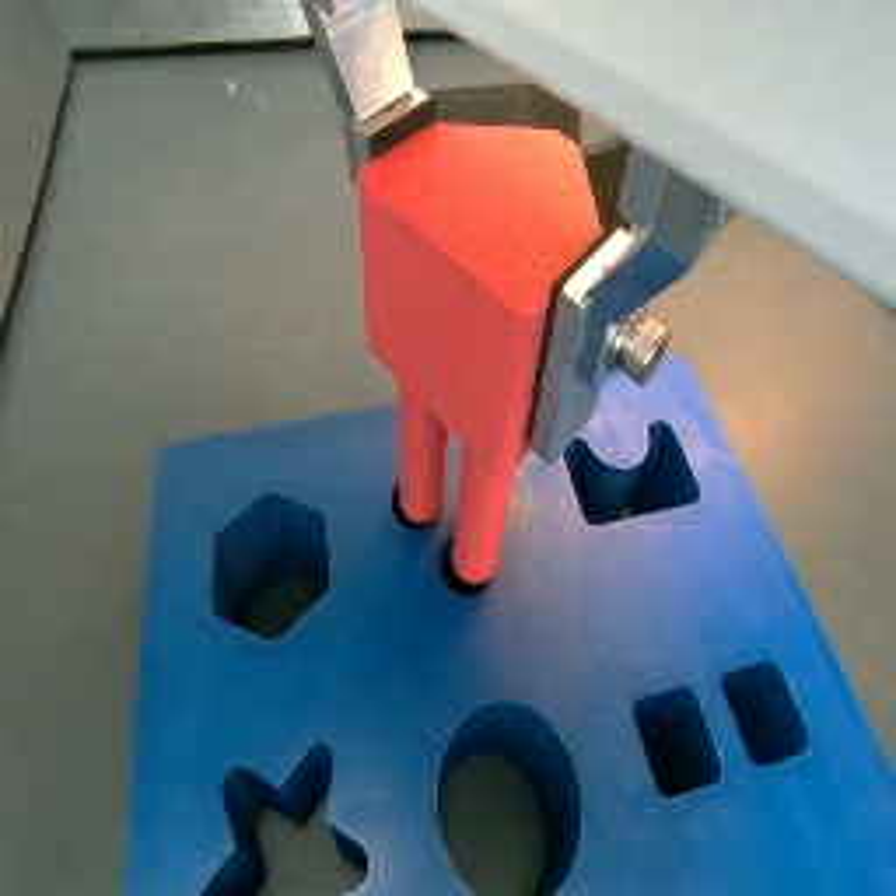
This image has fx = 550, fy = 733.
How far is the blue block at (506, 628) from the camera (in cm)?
19.1
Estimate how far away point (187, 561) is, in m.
0.191
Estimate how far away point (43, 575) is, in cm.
23.8
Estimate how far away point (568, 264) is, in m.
0.117
